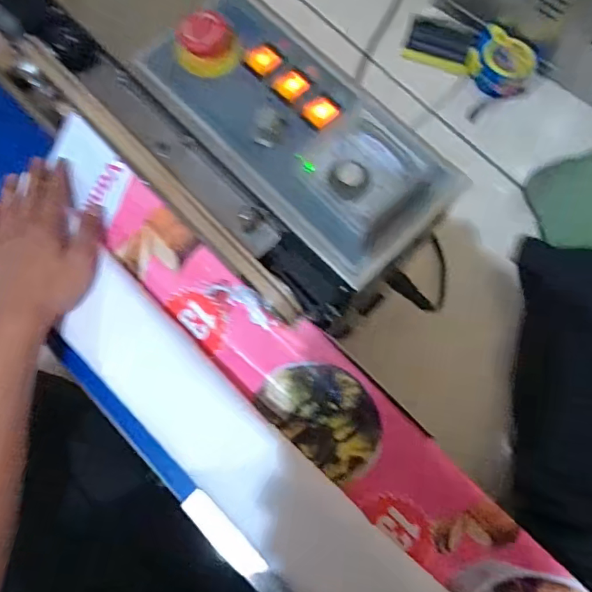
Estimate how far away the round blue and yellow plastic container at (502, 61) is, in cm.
65.5
